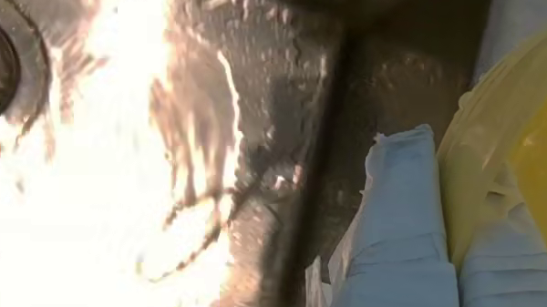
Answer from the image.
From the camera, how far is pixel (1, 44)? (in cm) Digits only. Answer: 42.8
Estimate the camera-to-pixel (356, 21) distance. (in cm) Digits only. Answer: 42.2
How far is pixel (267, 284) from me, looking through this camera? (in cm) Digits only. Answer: 43.2
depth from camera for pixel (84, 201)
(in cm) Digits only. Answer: 42.7
